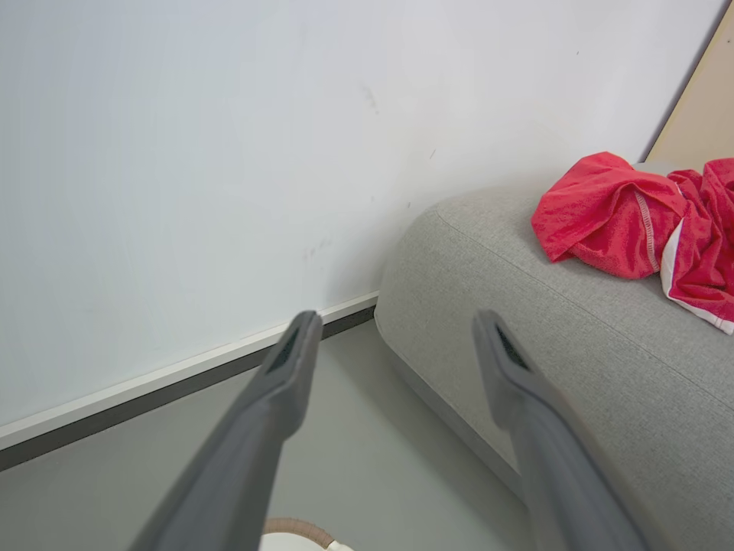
From the camera, how far is the point at [573, 299]? Answer in mm. About 384 millimetres
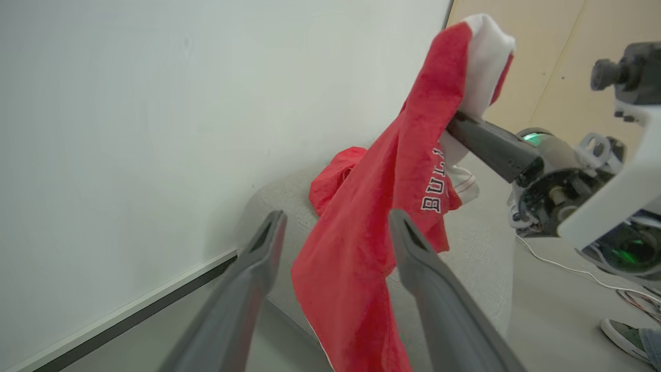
From the camera, how far is the point at [442, 75]? Answer in mm. About 163 millimetres
